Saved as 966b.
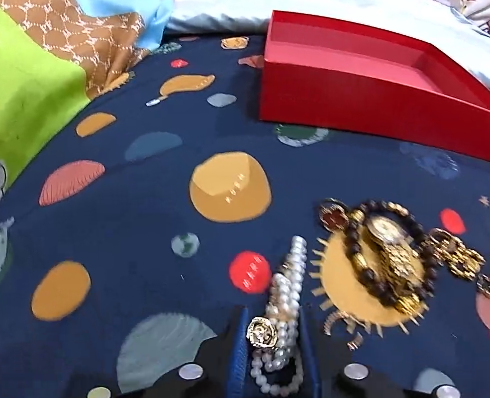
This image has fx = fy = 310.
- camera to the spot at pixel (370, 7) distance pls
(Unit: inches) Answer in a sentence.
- From the viewpoint of this photo, the spot at pixel (370, 7) is 22.7 inches away.
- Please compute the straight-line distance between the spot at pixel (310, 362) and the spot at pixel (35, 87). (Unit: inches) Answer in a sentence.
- Taking depth into account, the spot at pixel (310, 362) and the spot at pixel (35, 87) are 10.6 inches apart.
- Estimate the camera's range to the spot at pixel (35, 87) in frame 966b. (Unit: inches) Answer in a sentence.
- From the lens, the spot at pixel (35, 87) in frame 966b is about 7.8 inches away.
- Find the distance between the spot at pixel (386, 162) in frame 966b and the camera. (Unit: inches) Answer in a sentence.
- In camera coordinates, the spot at pixel (386, 162) in frame 966b has a depth of 7.9 inches.
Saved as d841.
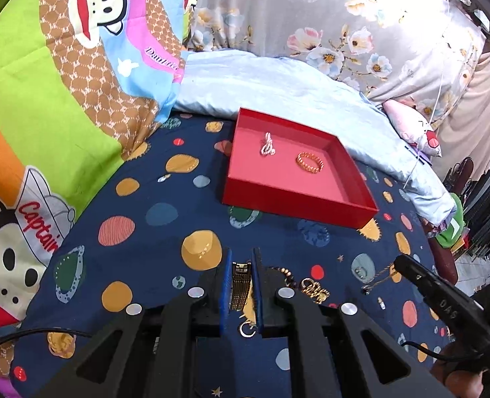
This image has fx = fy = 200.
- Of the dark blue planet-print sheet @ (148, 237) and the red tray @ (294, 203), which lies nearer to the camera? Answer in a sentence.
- Of the dark blue planet-print sheet @ (148, 237) and the red tray @ (294, 203), the shallower in depth is the dark blue planet-print sheet.
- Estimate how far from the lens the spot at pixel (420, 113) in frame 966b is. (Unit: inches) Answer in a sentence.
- From the lens, the spot at pixel (420, 113) in frame 966b is about 8.0 inches away.
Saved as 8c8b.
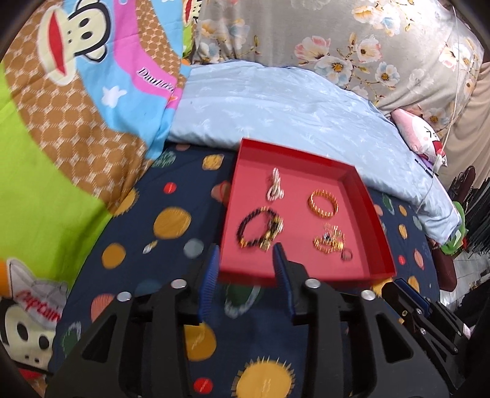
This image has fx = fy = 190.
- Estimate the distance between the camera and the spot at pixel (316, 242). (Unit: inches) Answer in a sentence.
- Relative to the camera, the spot at pixel (316, 242) sits at a depth of 10.2 inches.
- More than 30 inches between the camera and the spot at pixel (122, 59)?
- no
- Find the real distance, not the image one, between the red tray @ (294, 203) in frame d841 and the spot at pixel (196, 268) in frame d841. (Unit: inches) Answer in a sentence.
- Measured point to point, the red tray @ (294, 203) in frame d841 and the spot at pixel (196, 268) in frame d841 are 5.8 inches apart.
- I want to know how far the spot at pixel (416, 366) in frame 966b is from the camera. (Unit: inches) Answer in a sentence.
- The spot at pixel (416, 366) in frame 966b is at a depth of 4.2 inches.
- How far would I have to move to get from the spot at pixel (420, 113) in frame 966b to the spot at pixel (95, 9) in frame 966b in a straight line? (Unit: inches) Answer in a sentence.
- Taking depth into account, the spot at pixel (420, 113) in frame 966b and the spot at pixel (95, 9) in frame 966b are 16.2 inches apart.
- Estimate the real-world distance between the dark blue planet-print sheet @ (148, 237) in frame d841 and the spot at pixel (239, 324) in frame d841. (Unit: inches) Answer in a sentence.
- The estimated distance from the spot at pixel (239, 324) in frame d841 to the dark blue planet-print sheet @ (148, 237) in frame d841 is 5.5 inches.
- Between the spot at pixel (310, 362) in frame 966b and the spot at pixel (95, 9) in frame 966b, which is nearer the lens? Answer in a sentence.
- Between the spot at pixel (95, 9) in frame 966b and the spot at pixel (310, 362) in frame 966b, the lens is nearest to the spot at pixel (310, 362) in frame 966b.
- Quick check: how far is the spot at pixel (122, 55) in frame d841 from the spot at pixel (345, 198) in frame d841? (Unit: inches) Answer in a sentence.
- The distance from the spot at pixel (122, 55) in frame d841 to the spot at pixel (345, 198) in frame d841 is 22.5 inches.
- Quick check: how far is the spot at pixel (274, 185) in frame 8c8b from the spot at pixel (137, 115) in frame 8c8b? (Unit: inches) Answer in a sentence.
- As the crow flies, the spot at pixel (274, 185) in frame 8c8b to the spot at pixel (137, 115) in frame 8c8b is 11.1 inches.
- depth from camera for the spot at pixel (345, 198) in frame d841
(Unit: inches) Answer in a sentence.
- From where the picture was taken, the spot at pixel (345, 198) in frame d841 is about 14.0 inches away.
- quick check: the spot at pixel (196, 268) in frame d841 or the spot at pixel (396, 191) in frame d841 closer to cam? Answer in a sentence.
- Out of the spot at pixel (196, 268) in frame d841 and the spot at pixel (396, 191) in frame d841, closest to the camera is the spot at pixel (196, 268) in frame d841.
